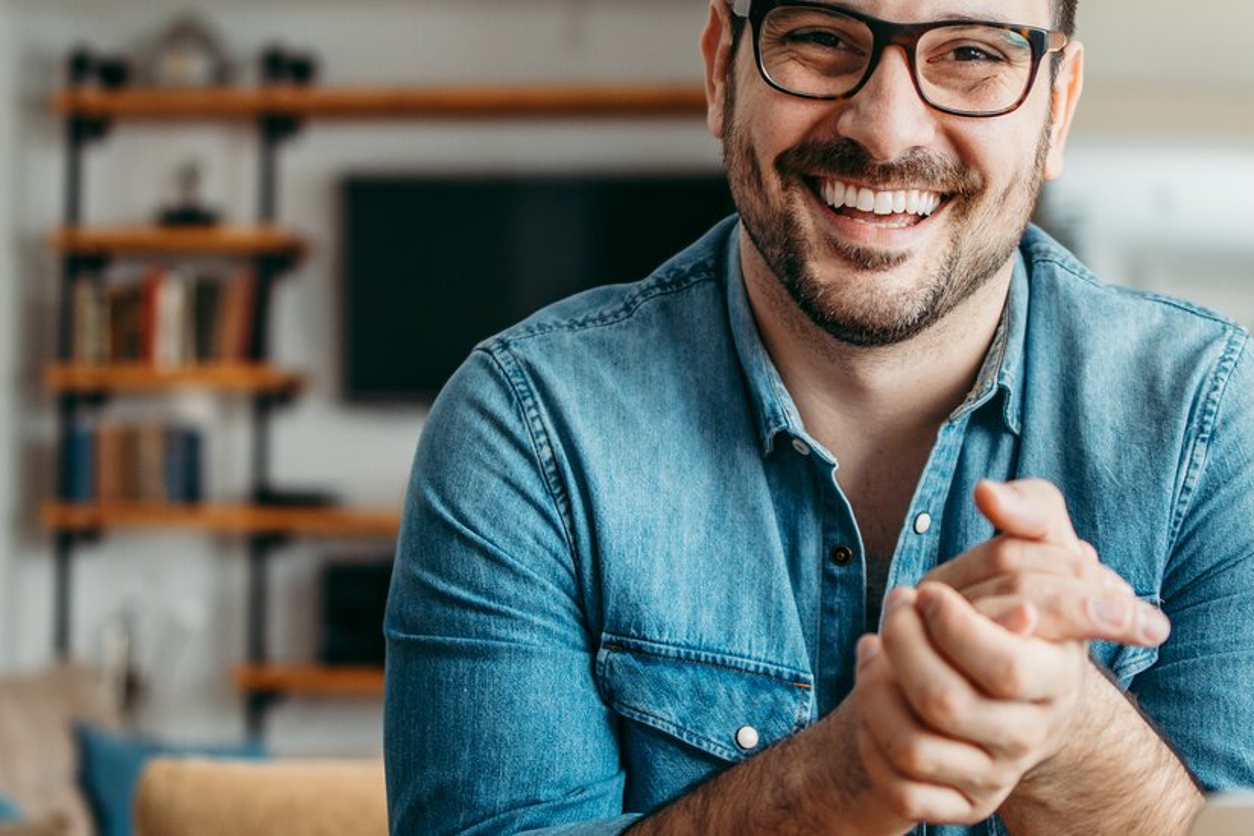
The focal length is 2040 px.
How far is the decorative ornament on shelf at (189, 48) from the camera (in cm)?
532.4
